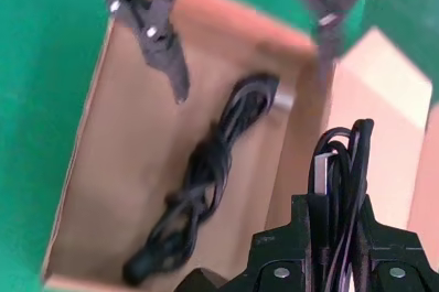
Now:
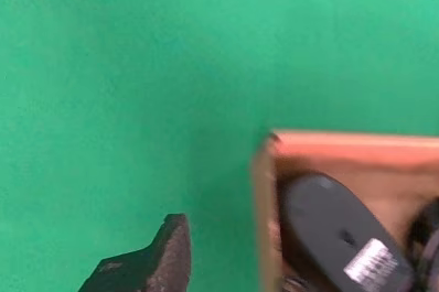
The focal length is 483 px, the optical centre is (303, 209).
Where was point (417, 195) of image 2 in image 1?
[251, 66]
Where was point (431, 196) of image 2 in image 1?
[263, 72]
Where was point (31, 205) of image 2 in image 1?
out of view
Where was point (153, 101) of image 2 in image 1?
out of view
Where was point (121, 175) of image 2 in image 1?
out of view
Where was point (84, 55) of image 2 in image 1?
out of view
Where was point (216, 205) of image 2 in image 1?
out of view
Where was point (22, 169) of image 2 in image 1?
out of view
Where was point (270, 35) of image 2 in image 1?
out of view
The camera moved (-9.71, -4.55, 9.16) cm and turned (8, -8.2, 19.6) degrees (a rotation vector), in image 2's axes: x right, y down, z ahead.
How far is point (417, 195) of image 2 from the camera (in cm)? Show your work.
Same point in image 1: (251, 66)
Lens distortion: small
With the camera's turn undone = (251, 66) rotated by (-8, 8.2, -19.6) degrees = (288, 150)
Shift in x = 288 − 417 = -129 px
Pixels from centre = 288 − 303 = -15 px
Depth = (focal length × move right − pixels from centre × move ahead) / shift = (483 × (-9.71) − (-15) × 9.16) / (-129) = (-4689.93 − (-137.4)) / (-129) = -4552.53 / (-129) = 35.3 cm
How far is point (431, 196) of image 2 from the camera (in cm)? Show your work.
Same point in image 1: (263, 72)
Lens distortion: small
With the camera's turn undone = (263, 72) rotated by (-8, 8.2, -19.6) degrees = (300, 151)
Shift in x = 300 − 431 = -131 px
Pixels from centre = 300 − 303 = -3 px
Depth = (focal length × move right − pixels from centre × move ahead) / shift = (483 × (-9.71) − (-3) × 9.16) / (-131) = (-4689.93 − (-27.48)) / (-131) = -4662.45 / (-131) = 35.6 cm
